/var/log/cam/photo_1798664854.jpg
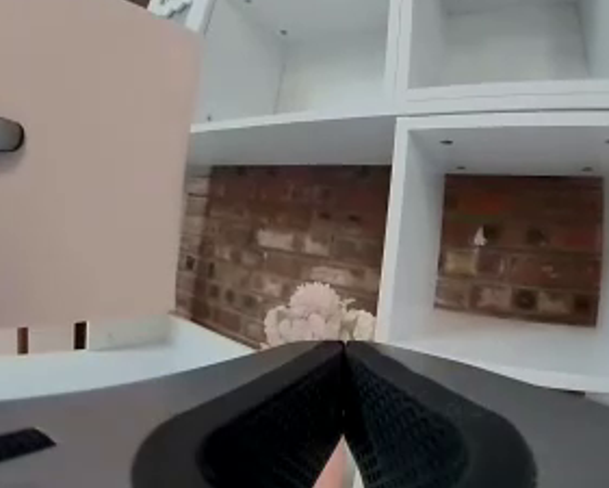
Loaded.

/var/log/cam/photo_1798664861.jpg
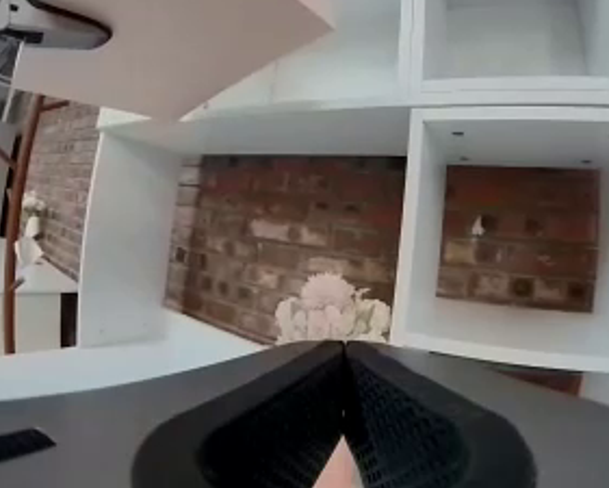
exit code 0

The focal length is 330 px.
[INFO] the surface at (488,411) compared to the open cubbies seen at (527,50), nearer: the surface at (488,411)
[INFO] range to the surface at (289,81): 70.7cm
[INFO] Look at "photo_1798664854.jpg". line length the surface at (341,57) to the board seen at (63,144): 59.7cm
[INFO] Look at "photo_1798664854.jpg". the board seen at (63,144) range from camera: 25.4cm
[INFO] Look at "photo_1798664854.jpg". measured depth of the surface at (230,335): 90.0cm
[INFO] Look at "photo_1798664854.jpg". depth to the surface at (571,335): 35.9cm
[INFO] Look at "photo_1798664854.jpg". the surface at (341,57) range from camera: 65.3cm
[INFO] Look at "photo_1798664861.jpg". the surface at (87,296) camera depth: 71.2cm
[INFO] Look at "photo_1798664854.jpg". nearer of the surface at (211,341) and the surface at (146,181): the surface at (146,181)
